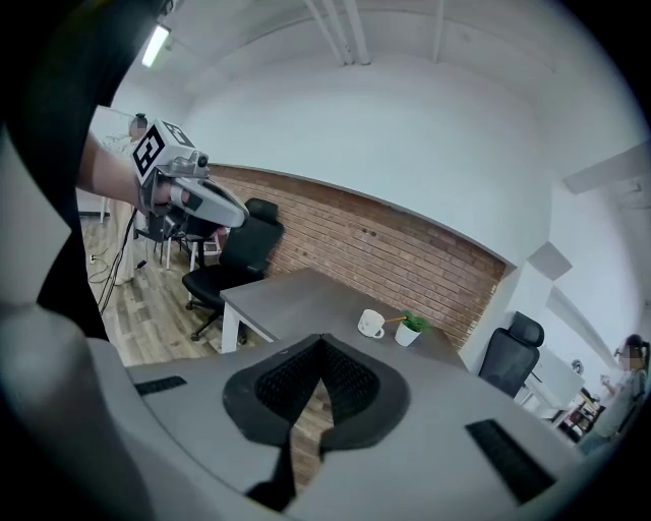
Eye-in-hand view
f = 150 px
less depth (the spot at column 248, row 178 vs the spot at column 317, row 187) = the spot at column 317, row 187
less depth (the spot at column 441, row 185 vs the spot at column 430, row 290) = the spot at column 441, row 185
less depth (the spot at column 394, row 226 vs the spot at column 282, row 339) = the spot at column 282, row 339
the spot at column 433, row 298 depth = 965mm
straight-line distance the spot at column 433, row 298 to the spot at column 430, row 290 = 67mm
